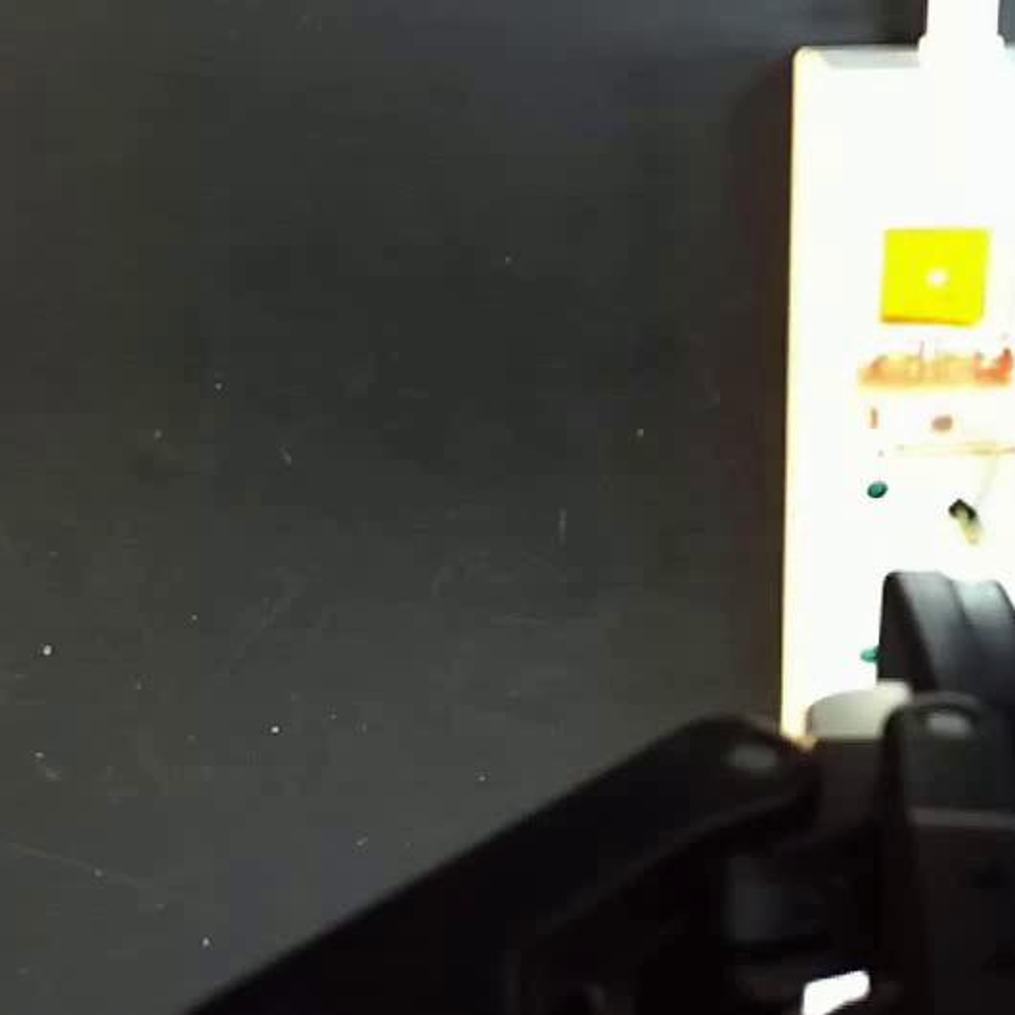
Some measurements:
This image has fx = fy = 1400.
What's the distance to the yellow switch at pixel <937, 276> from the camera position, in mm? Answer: 287 millimeters.
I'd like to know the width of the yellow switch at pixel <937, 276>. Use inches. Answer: I'd estimate 0.8 inches.
